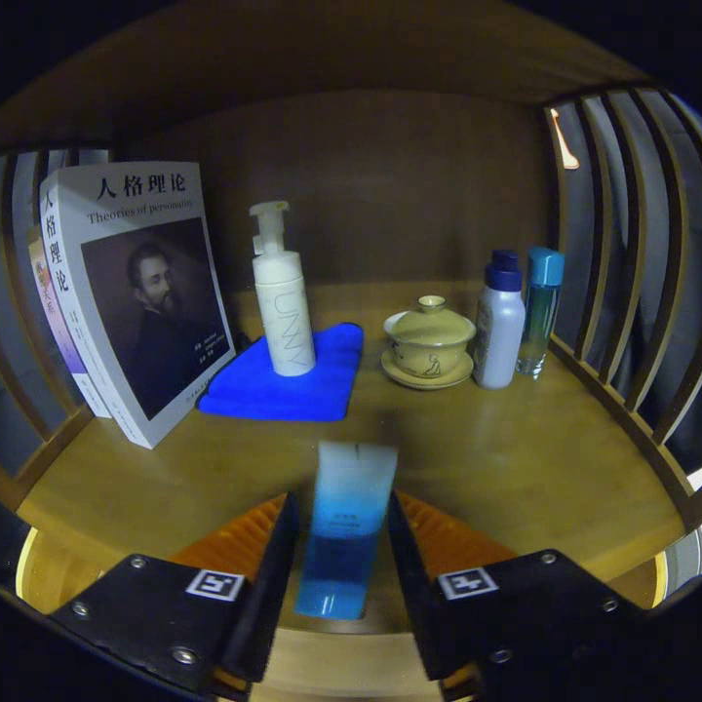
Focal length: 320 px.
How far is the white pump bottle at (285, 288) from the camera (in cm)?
28.7
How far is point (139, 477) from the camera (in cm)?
20.3
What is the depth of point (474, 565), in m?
0.07
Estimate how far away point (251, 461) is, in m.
0.22
